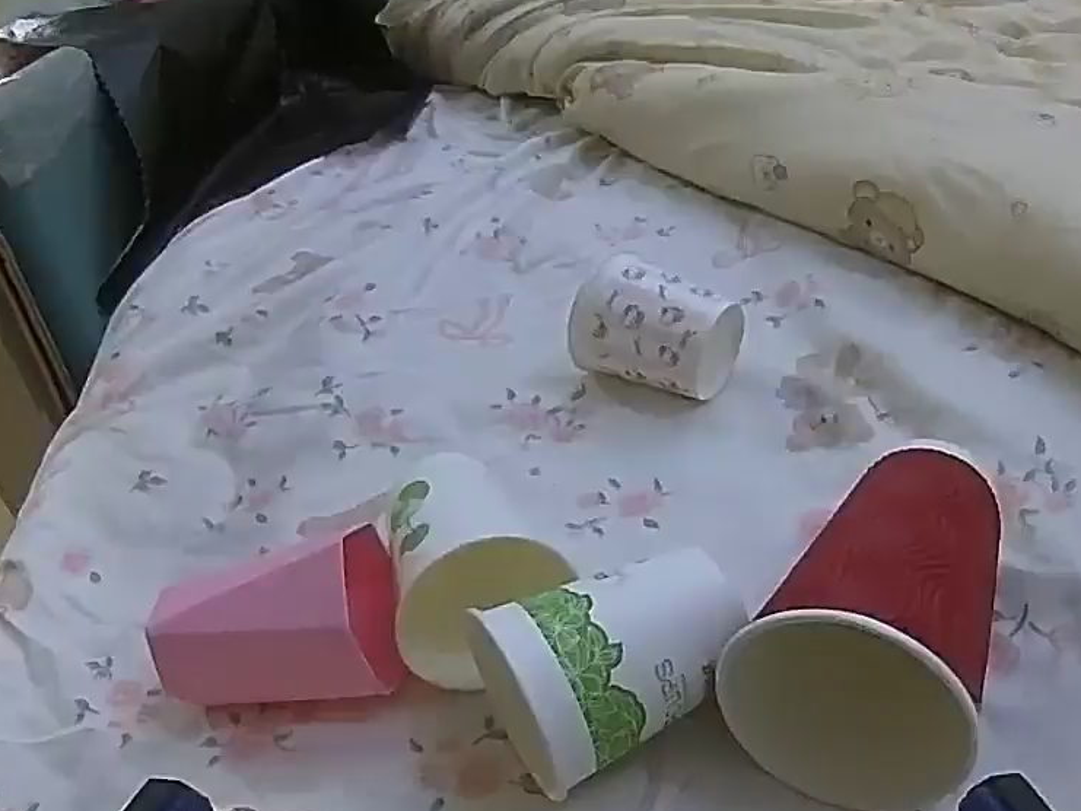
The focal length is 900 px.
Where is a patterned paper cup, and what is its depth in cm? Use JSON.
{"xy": [587, 668], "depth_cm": 27.7}
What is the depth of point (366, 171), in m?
0.745
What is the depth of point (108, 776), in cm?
32.8
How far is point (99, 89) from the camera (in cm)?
57.7
